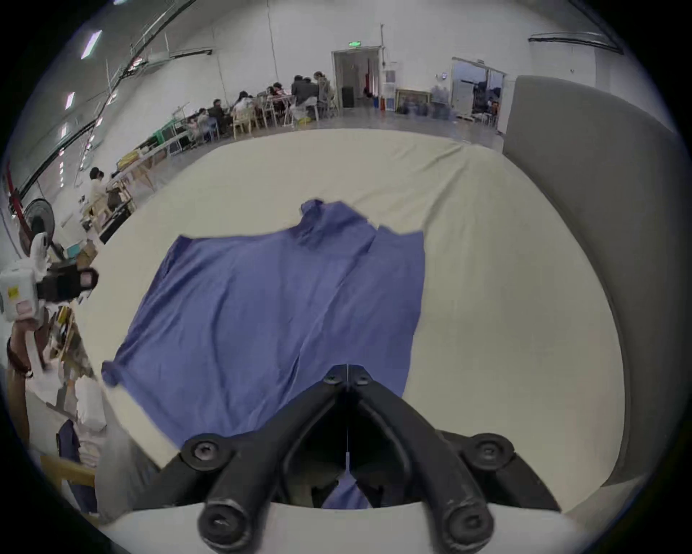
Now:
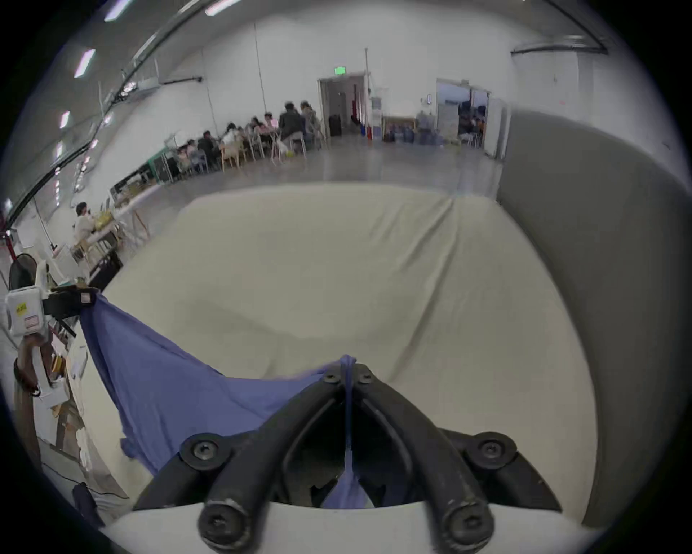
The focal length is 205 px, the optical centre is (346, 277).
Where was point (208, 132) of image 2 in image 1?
[218, 101]
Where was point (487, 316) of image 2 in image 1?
[495, 208]
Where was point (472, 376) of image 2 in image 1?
[490, 239]
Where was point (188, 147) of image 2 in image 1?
[198, 116]
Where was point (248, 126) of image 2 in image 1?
[260, 95]
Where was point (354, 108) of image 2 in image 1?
[367, 81]
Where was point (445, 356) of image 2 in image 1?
[464, 222]
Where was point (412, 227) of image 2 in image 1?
[427, 154]
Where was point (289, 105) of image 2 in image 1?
[299, 78]
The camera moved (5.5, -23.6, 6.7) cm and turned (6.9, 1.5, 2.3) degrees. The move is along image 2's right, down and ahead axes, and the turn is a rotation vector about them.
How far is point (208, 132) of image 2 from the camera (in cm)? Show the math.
Same point in image 1: (218, 101)
Lens distortion: too large to triangulate
Depth by eye ≈ 380.6 cm
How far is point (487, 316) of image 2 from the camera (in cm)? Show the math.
Same point in image 1: (495, 208)
Lens distortion: too large to triangulate
Depth by eye ≈ 39.5 cm
